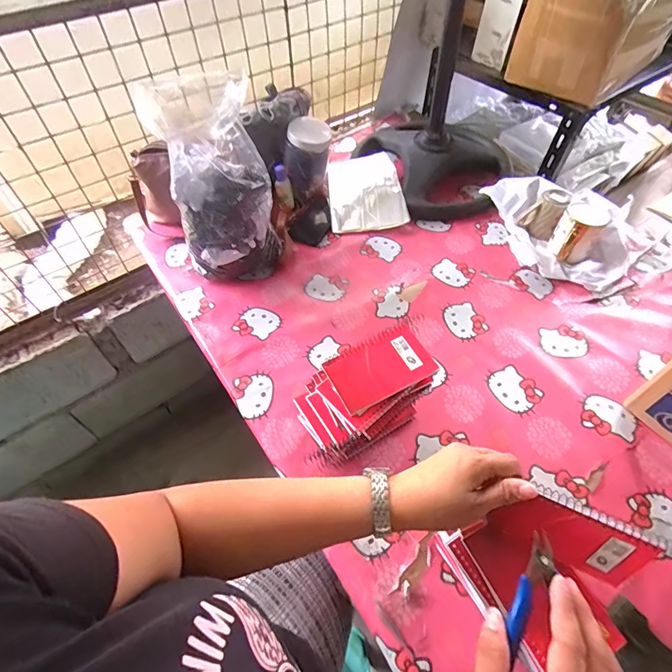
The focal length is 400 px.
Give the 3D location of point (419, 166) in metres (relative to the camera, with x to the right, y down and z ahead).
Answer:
(0.199, -0.405, 0.964)

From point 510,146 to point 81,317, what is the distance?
125.3cm

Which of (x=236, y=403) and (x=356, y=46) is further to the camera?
(x=356, y=46)

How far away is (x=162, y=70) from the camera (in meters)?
0.818

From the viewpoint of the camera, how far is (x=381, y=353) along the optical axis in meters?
0.530

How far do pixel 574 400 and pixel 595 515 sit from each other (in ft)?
1.116

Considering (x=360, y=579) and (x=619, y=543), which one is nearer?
(x=619, y=543)

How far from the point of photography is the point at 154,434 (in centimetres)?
141.4

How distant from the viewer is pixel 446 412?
639mm

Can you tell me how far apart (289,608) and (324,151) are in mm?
853

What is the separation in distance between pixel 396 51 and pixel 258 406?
102.3cm

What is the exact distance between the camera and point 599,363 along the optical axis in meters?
0.686

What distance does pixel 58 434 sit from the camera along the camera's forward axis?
3.665 ft

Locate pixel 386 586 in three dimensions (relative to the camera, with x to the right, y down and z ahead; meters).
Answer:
(0.062, 0.308, 0.496)

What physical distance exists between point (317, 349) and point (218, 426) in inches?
33.98

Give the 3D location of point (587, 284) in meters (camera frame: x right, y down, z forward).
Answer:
(0.491, -0.100, 0.787)

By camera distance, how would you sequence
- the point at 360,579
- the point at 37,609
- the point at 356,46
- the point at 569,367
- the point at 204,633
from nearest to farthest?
the point at 37,609 < the point at 204,633 < the point at 360,579 < the point at 569,367 < the point at 356,46

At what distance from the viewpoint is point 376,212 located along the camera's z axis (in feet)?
2.991

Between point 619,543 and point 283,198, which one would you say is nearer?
point 619,543

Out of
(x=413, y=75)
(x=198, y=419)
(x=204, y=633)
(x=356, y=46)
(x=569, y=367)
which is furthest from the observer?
(x=198, y=419)

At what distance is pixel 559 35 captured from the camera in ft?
2.704

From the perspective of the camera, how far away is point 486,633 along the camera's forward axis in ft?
0.990

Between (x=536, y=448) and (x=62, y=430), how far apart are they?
1176 millimetres
